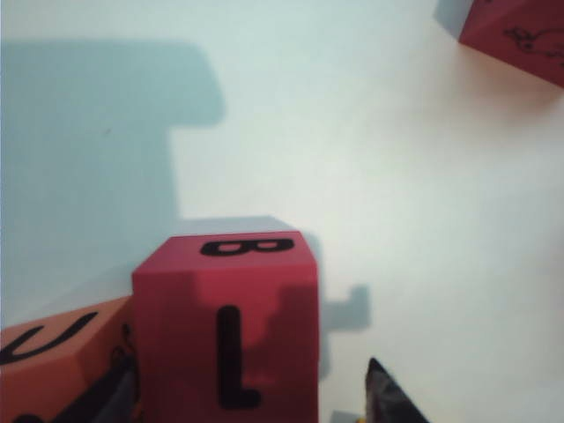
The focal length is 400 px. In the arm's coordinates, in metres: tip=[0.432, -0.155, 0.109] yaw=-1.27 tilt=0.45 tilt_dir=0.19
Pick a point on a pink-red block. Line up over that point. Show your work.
Pink-red block: pixel (227, 330)
Spot straight below the gripper: (253, 345)
Offset right in the image ~ -0.007 m
Offset up in the image ~ 0.004 m
Image right, in the arm's axes = (cos(yaw), sin(yaw)) = (cos(-1.27), sin(-1.27)) = (0.296, -0.955)
Image up, in the arm's axes = (-sin(yaw), cos(yaw)) = (0.955, 0.296)
Move = offset right * image right + offset up * image up = -0.007 * (0.296, -0.955) + 0.004 * (0.955, 0.296) = (0.002, 0.008) m
New position = tip + move = (0.432, -0.155) + (0.002, 0.008) = (0.434, -0.147) m
Length of the move = sqrt(0.002**2 + 0.008**2) = 0.008 m
Lined up before the move (within 0.02 m)? 0.008 < 0.02, so yes
